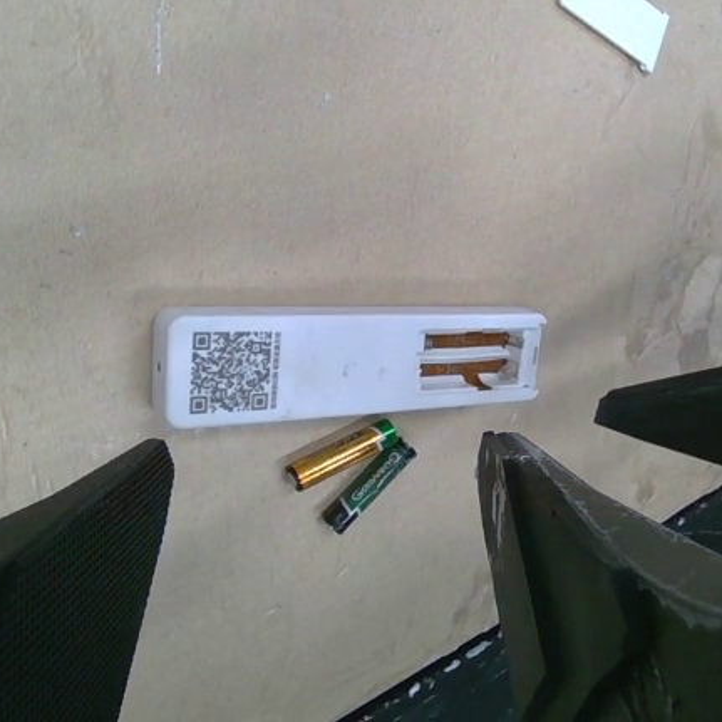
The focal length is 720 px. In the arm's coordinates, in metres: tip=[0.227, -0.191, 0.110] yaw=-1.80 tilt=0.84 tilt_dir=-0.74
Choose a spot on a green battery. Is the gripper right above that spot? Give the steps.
Green battery: at (374, 478)
Where the gripper would land: (215, 373)
Offset right in the picture ~ 0.065 m
Offset up in the picture ~ -0.049 m
Picture right, in the arm's axes = (cos(yaw), sin(yaw)) = (cos(-1.80), sin(-1.80)) = (-0.227, -0.974)
Picture up, in the arm's axes = (-sin(yaw), cos(yaw)) = (0.974, -0.227)
Move = offset right * picture right + offset up * picture up = 0.065 * (-0.227, -0.974) + (-0.049) * (0.974, -0.227) = (-0.062, -0.052) m
New position = tip + move = (0.227, -0.191) + (-0.062, -0.052) = (0.165, -0.243) m
Distance to move = sqrt((-0.062)**2 + (-0.052)**2) = 0.081 m
Lined up (within 0.02 m)? 0.081 >= 0.02, so no
